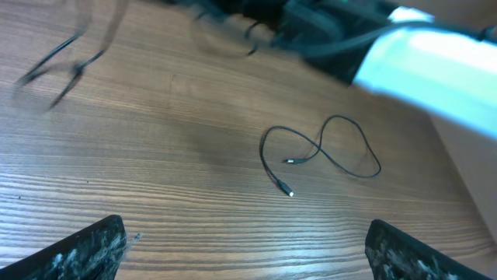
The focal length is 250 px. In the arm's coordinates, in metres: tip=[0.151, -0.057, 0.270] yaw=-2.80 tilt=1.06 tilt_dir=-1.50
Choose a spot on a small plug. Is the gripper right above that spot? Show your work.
Small plug: pixel (282, 185)
Spot straight below the gripper: (150, 272)
Gap right in the image ≈ 0.208 m
Gap up in the image ≈ 0.153 m
Image right, in the arm's axes = (cos(yaw), sin(yaw)) = (cos(-2.80), sin(-2.80)) = (-0.942, -0.335)
Image up, in the arm's axes = (-sin(yaw), cos(yaw)) = (0.335, -0.942)
Move = gap right × image right + gap up × image up = 0.208 × (-0.942, -0.335) + 0.153 × (0.335, -0.942) = (-0.145, -0.214) m
Goal = tip + move = (0.151, -0.057) + (-0.145, -0.214) = (0.006, -0.271) m
Length of the move = √((-0.145)² + (-0.214)²) = 0.258 m
Lined up (within 0.02 m)? 0.258 ≥ 0.02, so no
